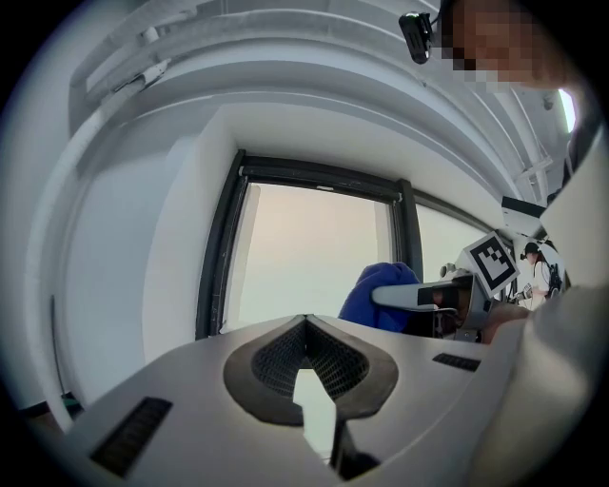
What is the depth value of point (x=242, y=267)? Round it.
60 centimetres
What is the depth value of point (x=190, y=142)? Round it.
32 centimetres
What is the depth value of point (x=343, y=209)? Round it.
74 centimetres
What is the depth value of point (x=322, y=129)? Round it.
50 centimetres
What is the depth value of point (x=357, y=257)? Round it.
69 centimetres
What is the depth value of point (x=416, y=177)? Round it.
67 centimetres
